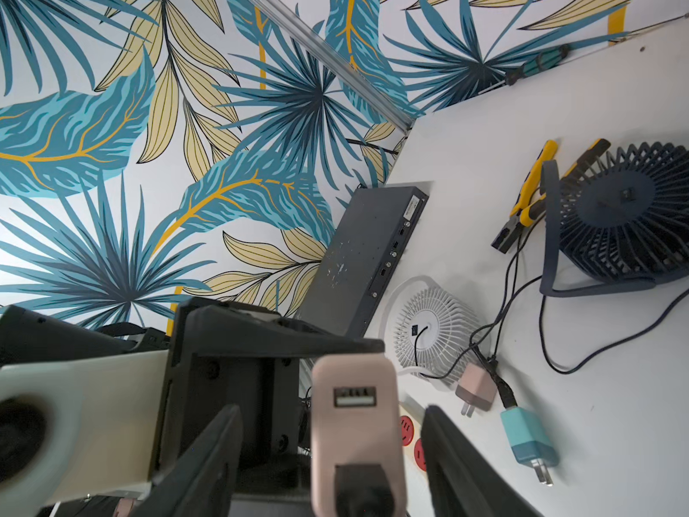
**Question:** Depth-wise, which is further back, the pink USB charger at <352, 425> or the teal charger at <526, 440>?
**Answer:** the teal charger

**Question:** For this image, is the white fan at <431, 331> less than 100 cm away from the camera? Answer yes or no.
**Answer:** yes

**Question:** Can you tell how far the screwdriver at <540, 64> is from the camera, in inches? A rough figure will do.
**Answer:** 21 in

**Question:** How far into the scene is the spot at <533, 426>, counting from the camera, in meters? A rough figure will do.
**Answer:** 0.32 m

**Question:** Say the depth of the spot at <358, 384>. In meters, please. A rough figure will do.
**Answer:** 0.09 m

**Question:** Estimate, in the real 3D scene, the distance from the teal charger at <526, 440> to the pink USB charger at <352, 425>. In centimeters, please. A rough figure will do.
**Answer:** 32 cm

